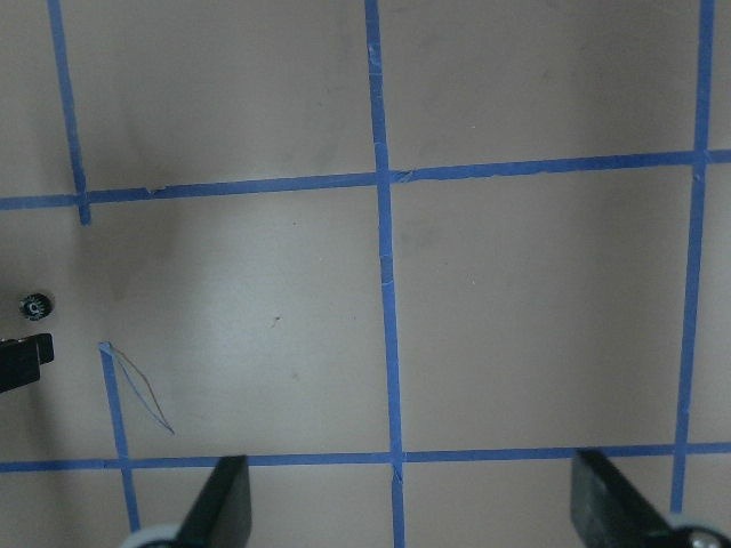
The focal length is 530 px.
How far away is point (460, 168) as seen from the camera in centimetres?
40.9

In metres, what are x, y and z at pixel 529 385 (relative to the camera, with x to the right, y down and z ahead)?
(0.131, 0.096, 0.442)

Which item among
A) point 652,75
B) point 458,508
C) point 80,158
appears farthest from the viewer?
point 458,508

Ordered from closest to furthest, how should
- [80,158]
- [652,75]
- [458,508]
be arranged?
1. [652,75]
2. [80,158]
3. [458,508]

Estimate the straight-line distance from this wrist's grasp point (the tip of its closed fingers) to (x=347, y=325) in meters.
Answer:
0.28

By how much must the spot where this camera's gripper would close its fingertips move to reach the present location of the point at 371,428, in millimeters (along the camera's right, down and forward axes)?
(-11, 77, 299)

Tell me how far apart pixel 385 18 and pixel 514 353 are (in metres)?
0.28

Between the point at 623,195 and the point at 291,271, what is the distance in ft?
0.88

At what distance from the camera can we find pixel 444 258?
424 millimetres

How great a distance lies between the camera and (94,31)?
1.323 ft

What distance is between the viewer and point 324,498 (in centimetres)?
47.5

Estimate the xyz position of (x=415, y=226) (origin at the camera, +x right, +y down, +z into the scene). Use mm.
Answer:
(34, -35, 420)

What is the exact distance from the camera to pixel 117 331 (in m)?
0.45

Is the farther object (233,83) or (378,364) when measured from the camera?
(378,364)

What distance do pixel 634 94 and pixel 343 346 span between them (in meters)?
0.30

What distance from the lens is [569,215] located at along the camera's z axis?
16.21 inches

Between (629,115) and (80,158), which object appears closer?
(629,115)

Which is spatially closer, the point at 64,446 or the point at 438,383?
the point at 438,383

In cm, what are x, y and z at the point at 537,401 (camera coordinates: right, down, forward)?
(13.9, 11.0, 44.5)

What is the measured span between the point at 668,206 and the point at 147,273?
16.55 inches

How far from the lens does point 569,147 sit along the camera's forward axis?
1.317 ft

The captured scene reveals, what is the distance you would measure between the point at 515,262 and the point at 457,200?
2.69 inches

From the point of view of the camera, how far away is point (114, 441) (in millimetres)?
475

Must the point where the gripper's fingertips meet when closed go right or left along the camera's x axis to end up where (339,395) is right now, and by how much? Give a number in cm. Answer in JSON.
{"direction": "left", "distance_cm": 3.9}

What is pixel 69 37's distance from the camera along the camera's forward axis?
405mm

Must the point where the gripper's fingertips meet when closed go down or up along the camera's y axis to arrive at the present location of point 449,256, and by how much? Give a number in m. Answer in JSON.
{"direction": "up", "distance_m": 0.071}

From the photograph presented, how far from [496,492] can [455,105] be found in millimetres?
330
